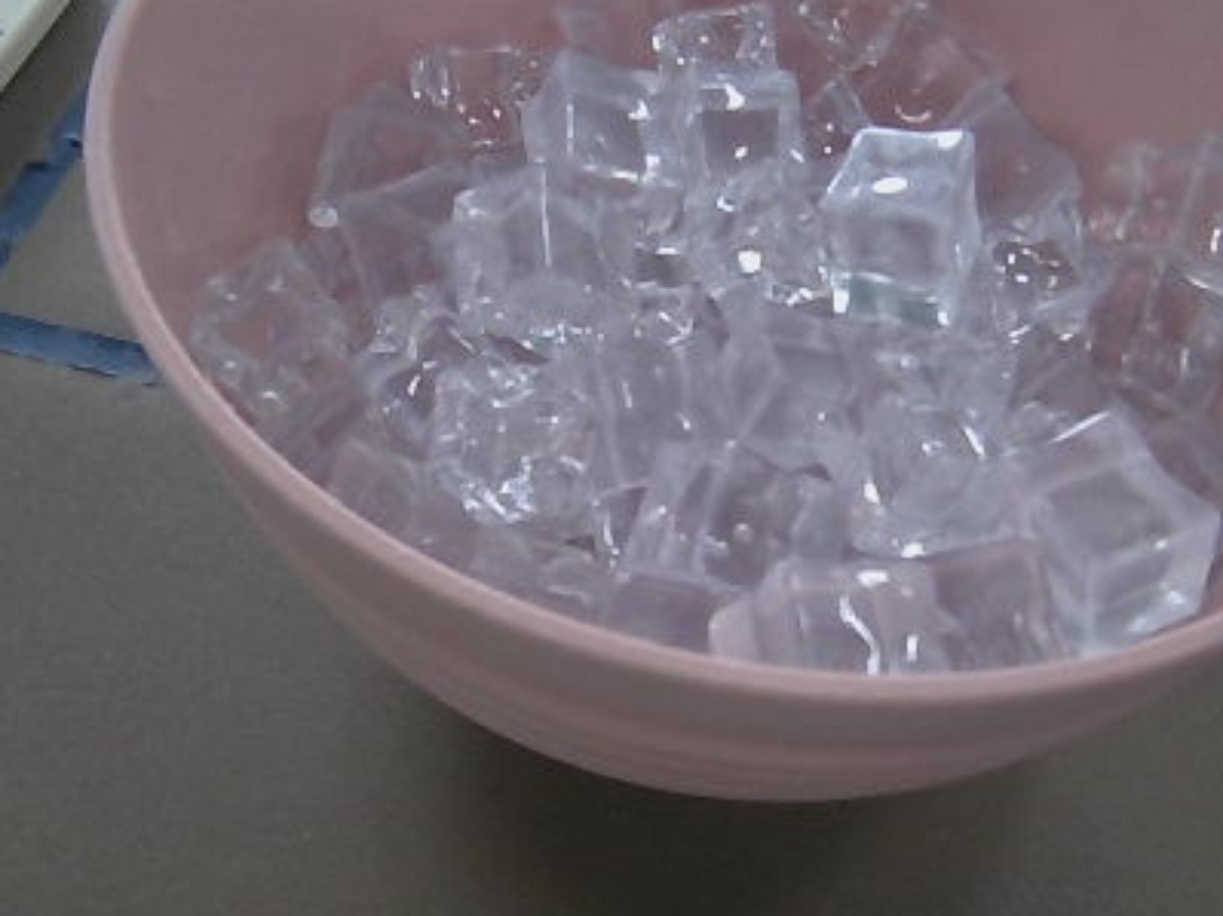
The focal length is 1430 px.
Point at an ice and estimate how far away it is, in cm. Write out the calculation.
Location: (899, 215)
Endpoints: (901, 133), (901, 320)
Span in pixels = 320 − 133 = 187 px
Actual span ≈ 3.1 cm
Depth = focal length × actual span ÷ span in pixels = 1430 × 3.1 ÷ 187 = 23.7 cm
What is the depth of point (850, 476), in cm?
21.0
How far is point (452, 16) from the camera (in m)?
0.271
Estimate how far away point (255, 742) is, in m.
0.248
